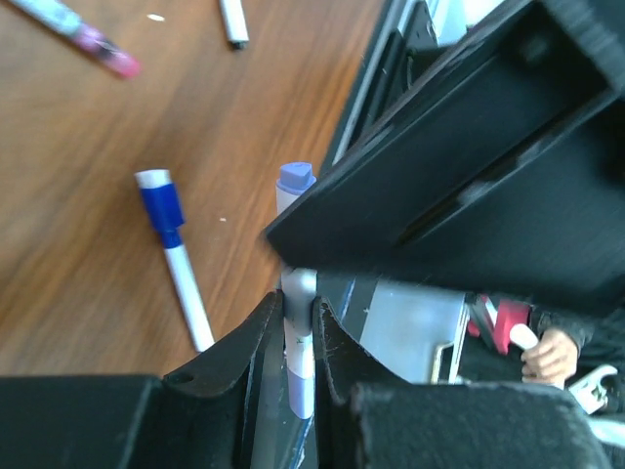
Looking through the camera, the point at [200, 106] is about 21 centimeters away.
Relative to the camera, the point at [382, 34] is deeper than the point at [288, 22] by 12 centimeters.
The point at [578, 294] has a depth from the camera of 8 centimeters.
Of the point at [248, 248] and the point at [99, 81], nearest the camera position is the point at [99, 81].
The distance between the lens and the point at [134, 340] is 19 centimeters.
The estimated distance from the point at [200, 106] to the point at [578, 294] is 20 centimeters.
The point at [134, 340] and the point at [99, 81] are 12 centimeters apart.
